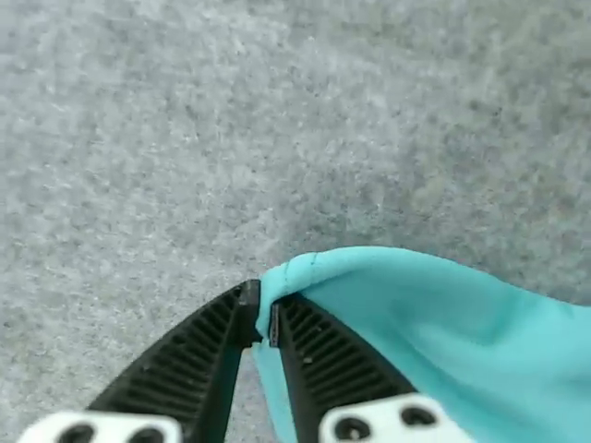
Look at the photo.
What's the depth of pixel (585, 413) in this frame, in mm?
Roughly 136 millimeters from the viewpoint.
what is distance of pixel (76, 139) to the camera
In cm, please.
Maybe 13.4 centimeters.
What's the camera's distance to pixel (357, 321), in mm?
I'd estimate 135 millimeters.
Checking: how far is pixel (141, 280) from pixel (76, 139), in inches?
Somewhere around 2.0 inches.
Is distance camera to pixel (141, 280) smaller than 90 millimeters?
no
